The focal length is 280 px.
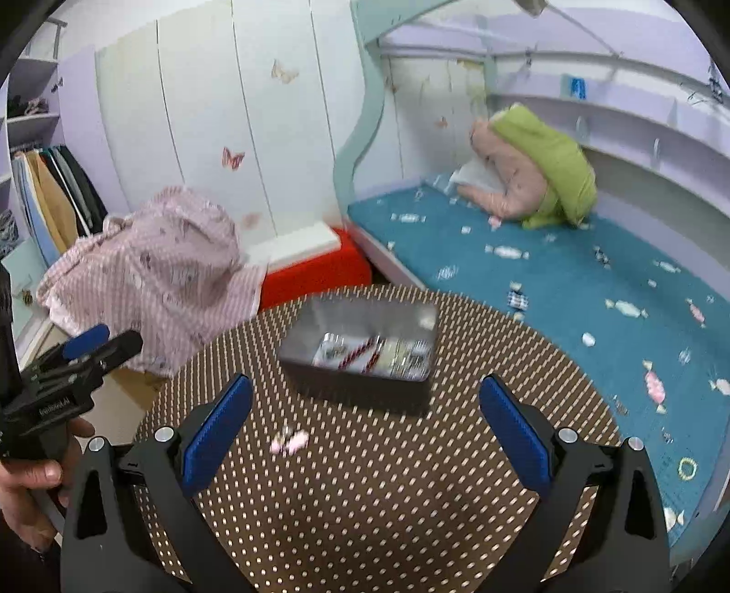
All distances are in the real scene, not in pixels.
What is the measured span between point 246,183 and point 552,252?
56.71 inches

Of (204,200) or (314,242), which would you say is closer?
(204,200)

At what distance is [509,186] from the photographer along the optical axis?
1056 mm

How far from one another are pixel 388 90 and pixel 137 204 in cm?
147.1

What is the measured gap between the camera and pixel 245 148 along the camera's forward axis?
1169 mm

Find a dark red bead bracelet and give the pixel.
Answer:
(361, 351)

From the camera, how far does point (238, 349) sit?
364 millimetres

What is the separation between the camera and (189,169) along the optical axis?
110.2 cm

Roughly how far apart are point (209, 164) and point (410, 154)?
3.678 feet

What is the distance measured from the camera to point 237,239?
44.82 inches

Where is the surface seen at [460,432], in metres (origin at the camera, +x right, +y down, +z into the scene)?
(0.089, 0.126, 0.229)

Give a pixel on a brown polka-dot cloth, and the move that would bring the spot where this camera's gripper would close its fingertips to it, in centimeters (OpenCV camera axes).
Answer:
[388, 479], offset (1.9, 12.0, 7.6)

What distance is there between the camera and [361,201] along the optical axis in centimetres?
154.0

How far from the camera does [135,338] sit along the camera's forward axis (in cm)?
14.5

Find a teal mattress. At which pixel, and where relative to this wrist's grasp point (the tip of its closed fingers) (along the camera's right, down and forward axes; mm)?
(548, 274), offset (624, -115, 683)

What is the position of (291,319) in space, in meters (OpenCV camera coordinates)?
(-0.107, 0.032, 0.400)

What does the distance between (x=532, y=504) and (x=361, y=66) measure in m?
1.697

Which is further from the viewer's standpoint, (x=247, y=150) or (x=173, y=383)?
(x=247, y=150)

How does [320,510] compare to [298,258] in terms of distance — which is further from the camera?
[298,258]

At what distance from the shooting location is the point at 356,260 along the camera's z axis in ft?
4.412
